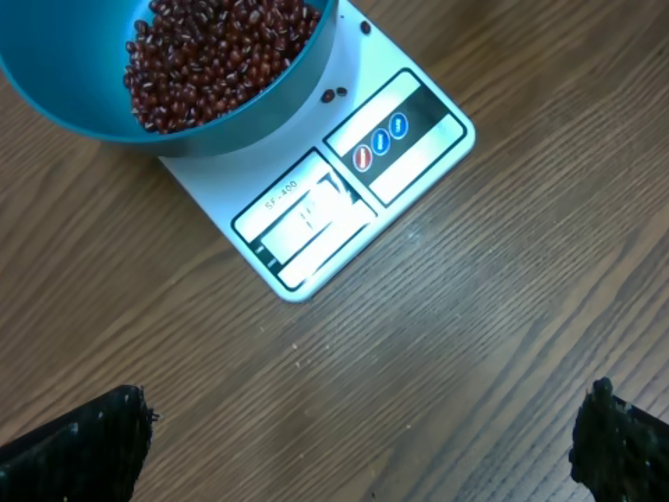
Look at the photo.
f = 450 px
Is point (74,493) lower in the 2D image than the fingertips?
Yes.
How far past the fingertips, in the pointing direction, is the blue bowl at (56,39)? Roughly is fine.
184 millimeters.
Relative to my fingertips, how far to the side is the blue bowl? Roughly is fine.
161 millimeters left.
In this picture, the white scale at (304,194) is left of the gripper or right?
Left.
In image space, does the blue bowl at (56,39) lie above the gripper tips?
Yes.
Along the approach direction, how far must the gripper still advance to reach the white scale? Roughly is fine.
181 millimeters.
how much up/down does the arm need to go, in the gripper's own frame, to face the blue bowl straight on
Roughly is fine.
69 millimeters up.
